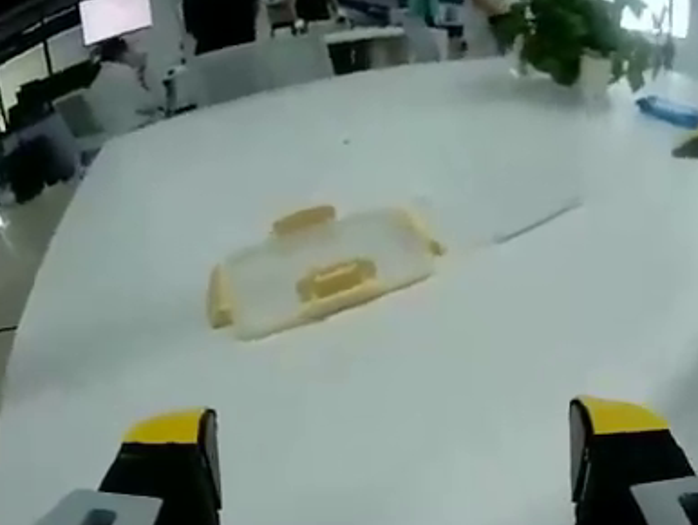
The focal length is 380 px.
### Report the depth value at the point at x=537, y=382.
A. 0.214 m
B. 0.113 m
A. 0.214 m

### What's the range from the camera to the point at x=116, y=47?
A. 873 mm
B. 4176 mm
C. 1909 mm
C. 1909 mm

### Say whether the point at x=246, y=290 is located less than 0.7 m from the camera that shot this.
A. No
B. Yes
B. Yes

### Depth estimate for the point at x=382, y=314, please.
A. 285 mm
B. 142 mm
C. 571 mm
A. 285 mm

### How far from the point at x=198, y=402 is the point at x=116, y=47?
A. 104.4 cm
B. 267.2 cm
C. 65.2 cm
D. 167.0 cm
B. 267.2 cm

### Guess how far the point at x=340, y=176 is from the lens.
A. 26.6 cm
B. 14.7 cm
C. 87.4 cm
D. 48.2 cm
D. 48.2 cm

